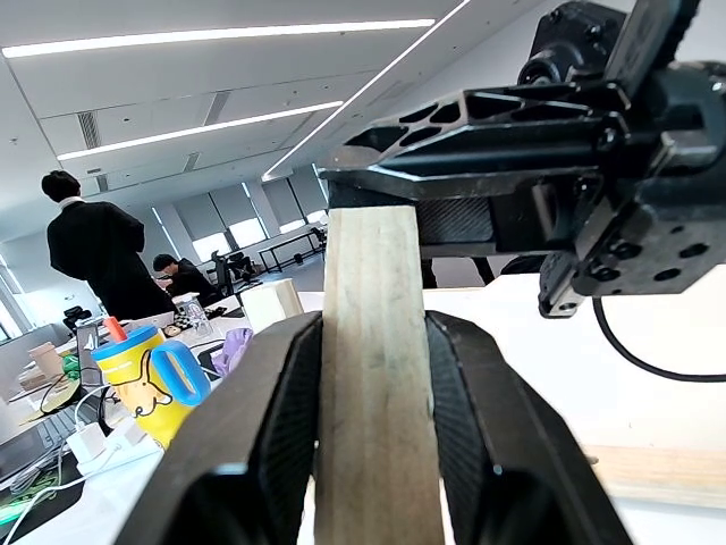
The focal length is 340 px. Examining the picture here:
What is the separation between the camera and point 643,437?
0.283 meters

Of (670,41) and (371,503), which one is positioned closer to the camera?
(371,503)

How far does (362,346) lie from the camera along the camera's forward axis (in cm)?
8.8

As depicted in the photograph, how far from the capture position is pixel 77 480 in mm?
575

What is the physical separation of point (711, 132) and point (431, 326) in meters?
0.098

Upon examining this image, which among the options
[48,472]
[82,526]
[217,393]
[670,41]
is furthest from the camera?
[48,472]

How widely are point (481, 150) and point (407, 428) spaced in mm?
77

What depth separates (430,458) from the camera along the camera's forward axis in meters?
0.077

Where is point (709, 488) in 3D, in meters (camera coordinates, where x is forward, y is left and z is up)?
(0.228, -0.231, -0.130)

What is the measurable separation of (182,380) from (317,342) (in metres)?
0.501

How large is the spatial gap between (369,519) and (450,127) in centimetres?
9.9

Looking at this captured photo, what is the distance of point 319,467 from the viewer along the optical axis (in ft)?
0.256

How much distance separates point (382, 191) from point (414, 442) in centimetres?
7.2

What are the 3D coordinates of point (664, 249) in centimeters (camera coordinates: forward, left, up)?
(10.8, -9.3, 1.5)

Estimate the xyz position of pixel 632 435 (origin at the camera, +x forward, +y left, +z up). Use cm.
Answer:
(29.0, -22.1, -11.7)

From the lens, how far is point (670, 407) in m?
0.300

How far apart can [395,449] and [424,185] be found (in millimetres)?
70

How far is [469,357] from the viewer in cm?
6.9

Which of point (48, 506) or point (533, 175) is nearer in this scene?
point (533, 175)

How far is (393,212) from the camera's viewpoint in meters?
0.104

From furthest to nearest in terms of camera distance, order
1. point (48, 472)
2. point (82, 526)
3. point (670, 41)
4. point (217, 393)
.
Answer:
point (48, 472)
point (82, 526)
point (670, 41)
point (217, 393)

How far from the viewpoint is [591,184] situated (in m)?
0.110
